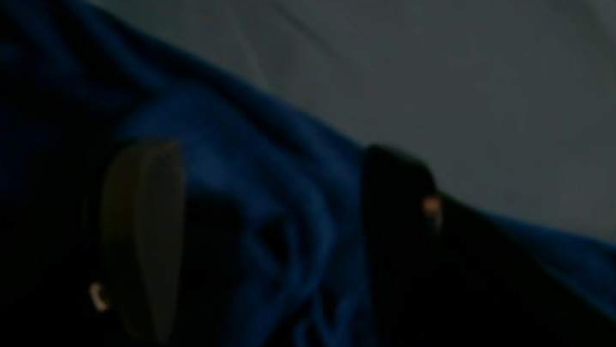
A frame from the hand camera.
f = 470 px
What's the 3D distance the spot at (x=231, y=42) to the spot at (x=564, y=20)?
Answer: The spot at (x=231, y=42) and the spot at (x=564, y=20) sit about 13.1 centimeters from each other.
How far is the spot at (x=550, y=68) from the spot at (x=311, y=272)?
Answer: The distance of the spot at (x=550, y=68) from the spot at (x=311, y=272) is about 11.9 centimeters.
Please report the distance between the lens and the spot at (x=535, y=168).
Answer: The distance between the lens and the spot at (x=535, y=168) is 18.0 centimeters.
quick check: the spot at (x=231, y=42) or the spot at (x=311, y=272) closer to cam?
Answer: Between the spot at (x=231, y=42) and the spot at (x=311, y=272), the lens is nearest to the spot at (x=311, y=272).
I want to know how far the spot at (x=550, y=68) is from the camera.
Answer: The spot at (x=550, y=68) has a depth from the camera of 18.9 centimeters.
